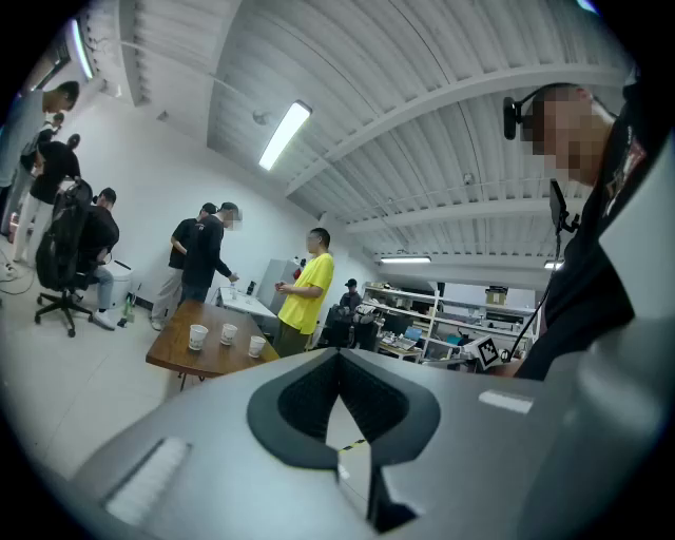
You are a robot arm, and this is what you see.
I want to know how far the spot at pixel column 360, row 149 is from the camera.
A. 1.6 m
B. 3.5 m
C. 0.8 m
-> A
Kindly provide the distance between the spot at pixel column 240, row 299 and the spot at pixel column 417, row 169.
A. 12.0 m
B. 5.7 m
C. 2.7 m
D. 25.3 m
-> C
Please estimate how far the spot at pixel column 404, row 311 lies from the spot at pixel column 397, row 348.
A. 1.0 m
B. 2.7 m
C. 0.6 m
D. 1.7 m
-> A
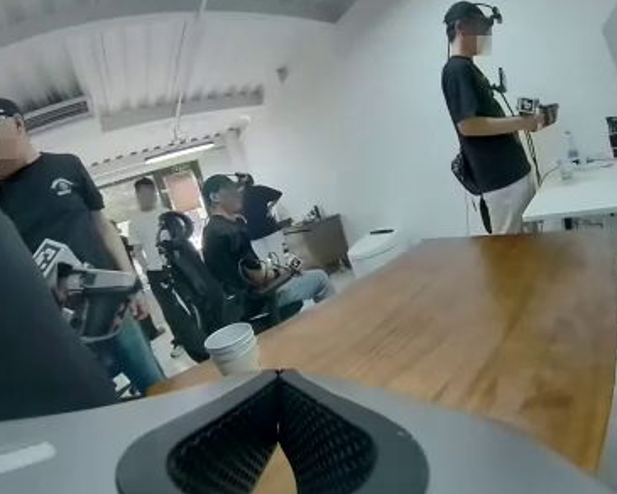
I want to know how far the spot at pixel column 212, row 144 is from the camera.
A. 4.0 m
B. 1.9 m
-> A
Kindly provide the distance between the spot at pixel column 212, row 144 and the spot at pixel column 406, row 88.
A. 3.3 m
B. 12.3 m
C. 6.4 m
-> A
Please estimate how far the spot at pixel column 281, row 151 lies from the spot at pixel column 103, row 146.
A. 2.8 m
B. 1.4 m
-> A
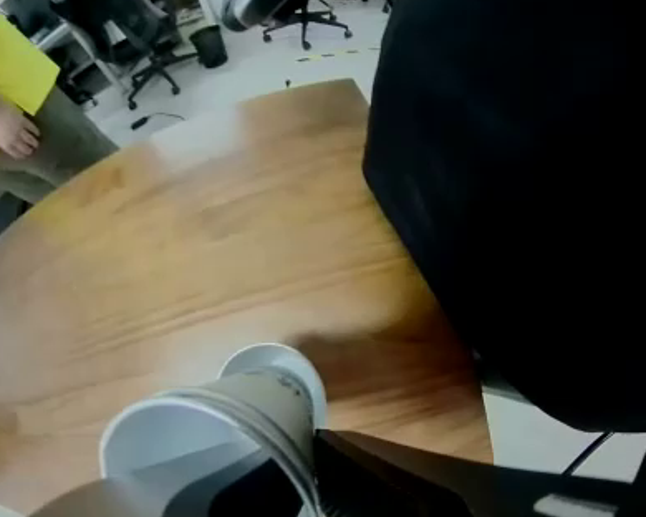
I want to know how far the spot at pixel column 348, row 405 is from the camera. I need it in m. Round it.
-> 0.2 m
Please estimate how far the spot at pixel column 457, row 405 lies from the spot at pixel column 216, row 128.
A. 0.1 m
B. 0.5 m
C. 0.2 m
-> B
